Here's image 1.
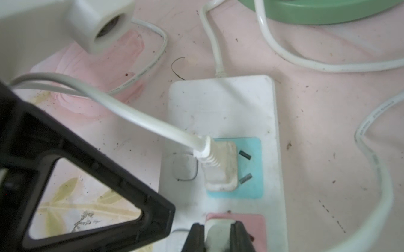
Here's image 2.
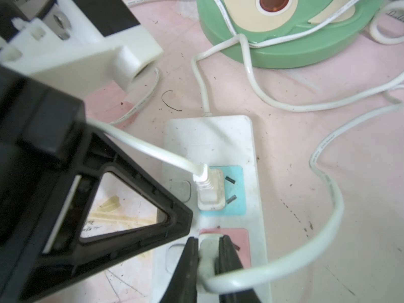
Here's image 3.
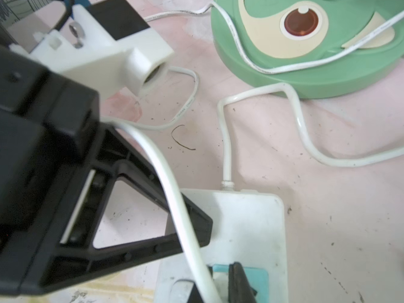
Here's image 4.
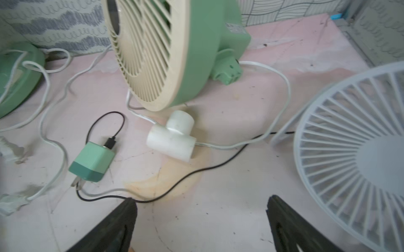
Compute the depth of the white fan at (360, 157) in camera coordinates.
11.6 cm

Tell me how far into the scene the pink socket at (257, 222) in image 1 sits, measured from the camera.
11.5 cm

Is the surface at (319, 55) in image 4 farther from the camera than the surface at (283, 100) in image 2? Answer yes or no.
yes

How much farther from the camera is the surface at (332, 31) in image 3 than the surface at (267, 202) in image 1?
6.7 cm

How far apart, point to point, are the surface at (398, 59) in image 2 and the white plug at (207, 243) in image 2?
27.5 cm

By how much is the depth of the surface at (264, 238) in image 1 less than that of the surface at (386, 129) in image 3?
5.8 cm

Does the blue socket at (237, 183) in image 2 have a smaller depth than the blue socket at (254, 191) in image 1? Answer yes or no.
no

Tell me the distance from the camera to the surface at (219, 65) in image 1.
17.8 cm

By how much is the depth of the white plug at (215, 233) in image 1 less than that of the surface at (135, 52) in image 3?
4.1 cm

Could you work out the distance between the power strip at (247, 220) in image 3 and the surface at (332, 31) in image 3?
18.0 cm

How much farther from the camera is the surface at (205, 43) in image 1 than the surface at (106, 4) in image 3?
6.4 cm

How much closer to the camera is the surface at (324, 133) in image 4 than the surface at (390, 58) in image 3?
3.6 cm

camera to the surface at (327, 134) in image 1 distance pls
14.4 cm

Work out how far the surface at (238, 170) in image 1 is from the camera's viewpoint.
12.3 cm

